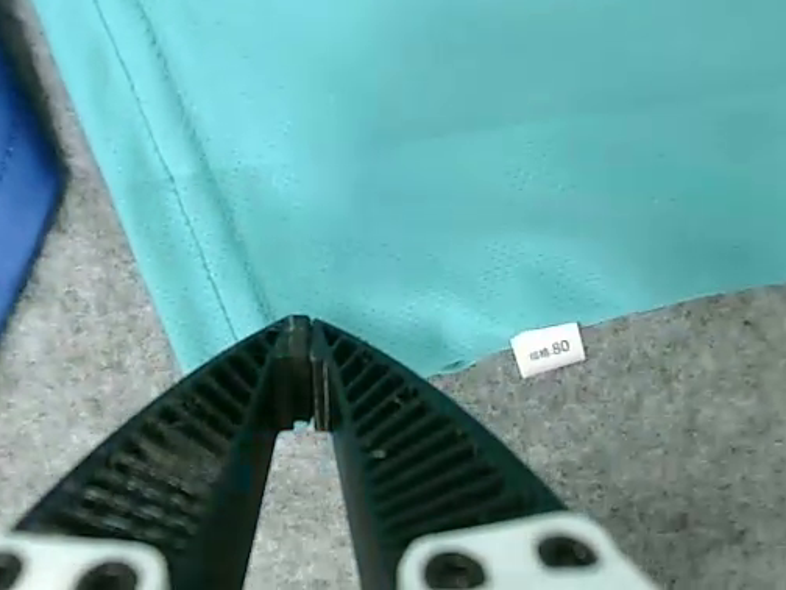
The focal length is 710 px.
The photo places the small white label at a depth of 15.7 cm.
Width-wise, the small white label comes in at 1.5 cm.
